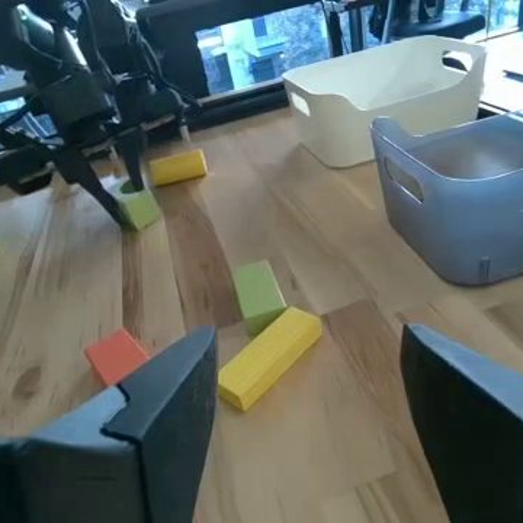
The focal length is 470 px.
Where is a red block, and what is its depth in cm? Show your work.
Location: (118, 355)
Endpoints: (95, 370), (136, 342)
Apparent size = sqrt((136 - 95)^2 + (370 - 342)^2) = 50 px
True size ≈ 3.0 cm
Distance = focal length * true size / apparent size = 470 * 3.0 / 50 = 28.2 cm
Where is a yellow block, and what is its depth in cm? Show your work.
Location: (276, 349)
Endpoints: (253, 341), (284, 372)
Apparent size = sqrt((284 - 253)^2 + (372 - 341)^2) = 44 px
True size ≈ 2.6 cm
Distance = focal length * true size / apparent size = 470 * 2.6 / 44 = 27.8 cm
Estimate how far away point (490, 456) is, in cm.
7.2
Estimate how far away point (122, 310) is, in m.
0.365
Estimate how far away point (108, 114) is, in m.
0.436
